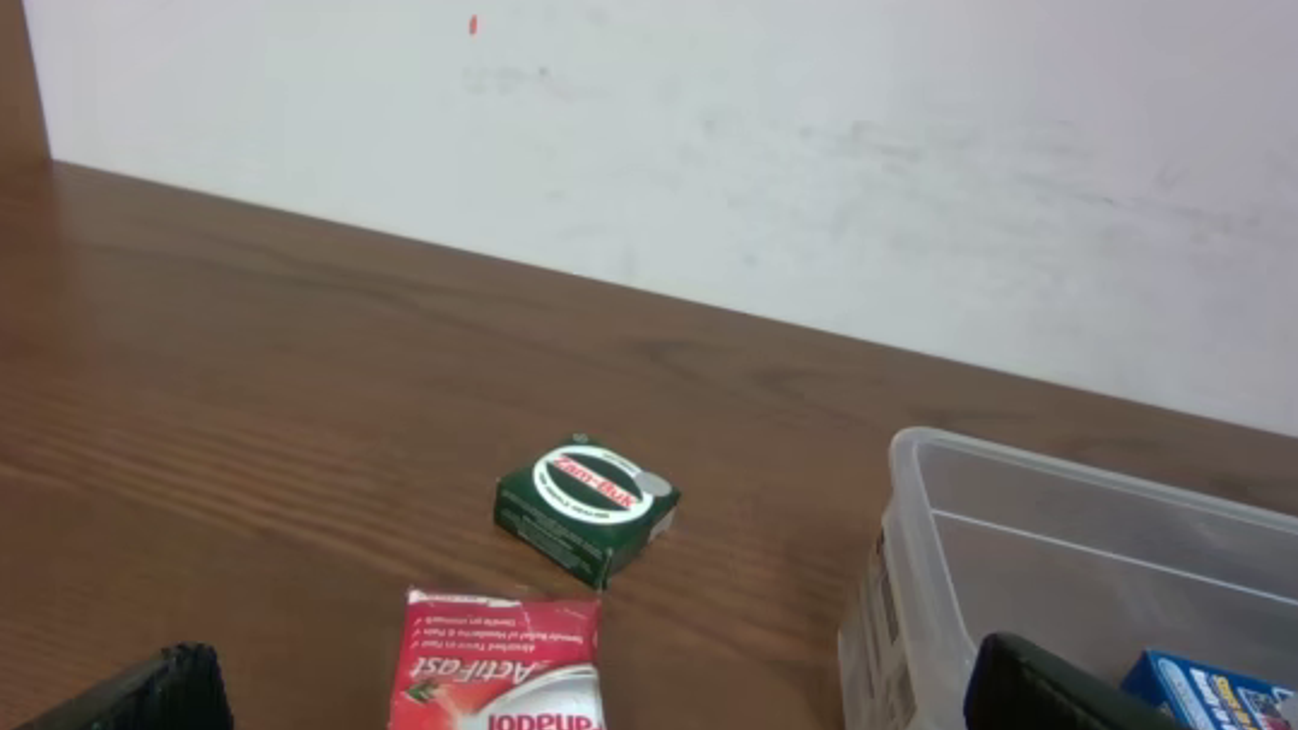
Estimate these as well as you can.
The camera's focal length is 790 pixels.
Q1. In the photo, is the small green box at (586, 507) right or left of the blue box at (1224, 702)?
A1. left

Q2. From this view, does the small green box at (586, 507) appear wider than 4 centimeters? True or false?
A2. true

